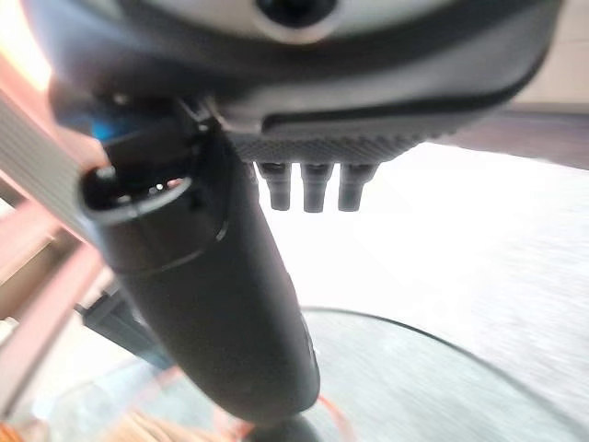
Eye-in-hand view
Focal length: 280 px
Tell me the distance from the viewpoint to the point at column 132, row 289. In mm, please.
55 mm
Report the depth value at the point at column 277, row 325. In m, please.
0.069 m
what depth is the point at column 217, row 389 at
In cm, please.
6.9 cm
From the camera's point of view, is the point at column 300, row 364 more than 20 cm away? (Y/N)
N
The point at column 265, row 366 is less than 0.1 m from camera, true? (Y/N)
Y
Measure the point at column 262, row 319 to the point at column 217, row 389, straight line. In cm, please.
2.2 cm
